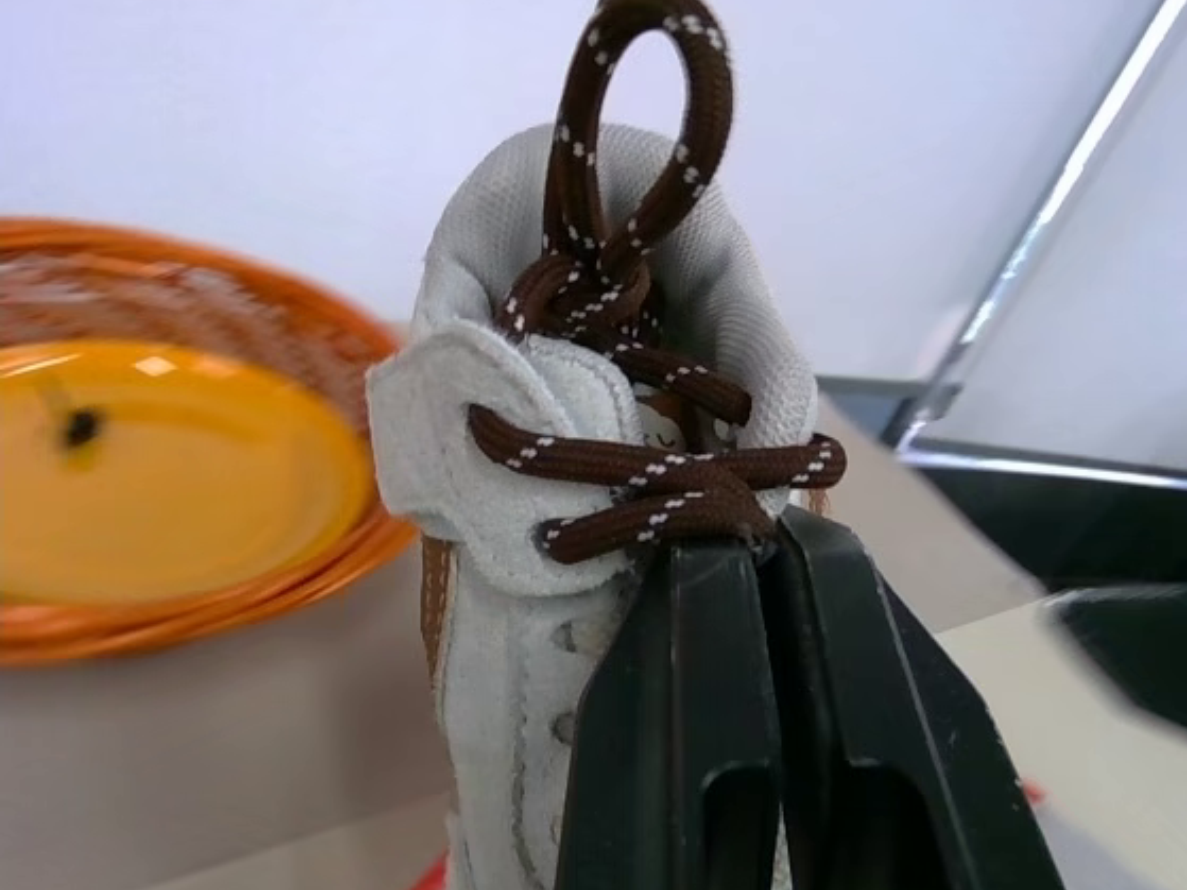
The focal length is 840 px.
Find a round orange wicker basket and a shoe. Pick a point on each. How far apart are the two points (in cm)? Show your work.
Round orange wicker basket: pixel (77, 281), depth ≈ 41.5 cm
Shoe: pixel (548, 436), depth ≈ 8.5 cm
Gap in the image plane ≈ 30.2 cm
Depth gap = 41.5 - 8.5 = 33.0 cm
Total distance = √(gap in the image plane² + depth gap²) = √(30.2² + 33.0²) = 44.7 cm
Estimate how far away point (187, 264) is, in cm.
44.0
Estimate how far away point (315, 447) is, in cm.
41.4
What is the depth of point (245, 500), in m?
0.383
